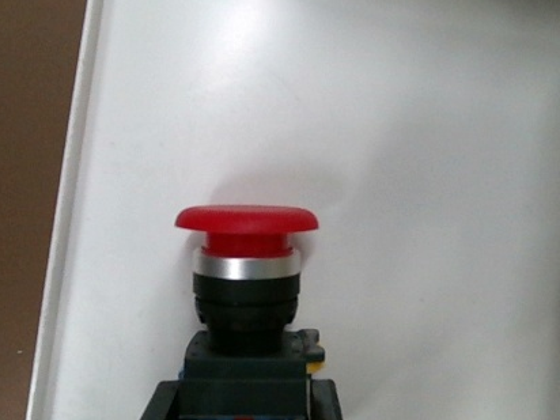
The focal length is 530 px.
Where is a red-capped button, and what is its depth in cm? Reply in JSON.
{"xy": [242, 231], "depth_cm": 12.7}
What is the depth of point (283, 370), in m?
0.13
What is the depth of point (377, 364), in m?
0.17
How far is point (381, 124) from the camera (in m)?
0.16
